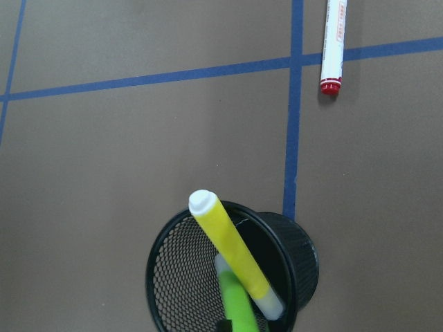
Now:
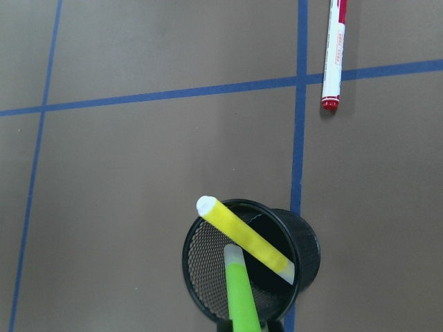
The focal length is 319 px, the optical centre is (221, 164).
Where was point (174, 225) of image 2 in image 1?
[147, 231]
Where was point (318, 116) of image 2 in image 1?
[315, 102]
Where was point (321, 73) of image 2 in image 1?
[319, 53]
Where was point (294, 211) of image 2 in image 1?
[287, 215]
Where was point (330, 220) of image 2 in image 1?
[330, 226]
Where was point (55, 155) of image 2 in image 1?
[16, 150]
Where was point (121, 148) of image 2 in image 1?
[89, 141]
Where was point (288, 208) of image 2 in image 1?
[281, 211]
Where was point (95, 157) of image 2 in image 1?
[61, 152]
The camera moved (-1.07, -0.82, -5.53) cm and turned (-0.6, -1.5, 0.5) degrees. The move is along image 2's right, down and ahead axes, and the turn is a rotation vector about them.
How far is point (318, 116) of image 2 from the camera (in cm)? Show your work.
Same point in image 1: (315, 102)
Lens distortion: small
Corrected for the turn = (315, 102) rotated by (0.6, 1.5, -0.5) degrees = (324, 97)
Disparity in y = 97 - 116 = -19 px
Pixels from centre = 97 - 164 = -67 px
Depth = (focal length × move down - pixels from centre × move ahead) / disparity = (319 × (-0.82) - (-67) × (-5.53)) / (-19) = (-261.58 - 370.51) / (-19) = -632.09 / (-19) = 33.3 cm
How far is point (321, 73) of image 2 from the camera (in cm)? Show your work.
Same point in image 1: (319, 53)
Lens distortion: small
Corrected for the turn = (319, 53) rotated by (0.6, 1.5, -0.5) degrees = (328, 47)
Disparity in y = 47 - 73 = -26 px
Pixels from centre = 47 - 164 = -117 px
Depth = (focal length × move down - pixels from centre × move ahead) / disparity = (319 × (-0.82) - (-117) × (-5.53)) / (-26) = (-261.58 - 647.01) / (-26) = -908.59 / (-26) = 34.9 cm
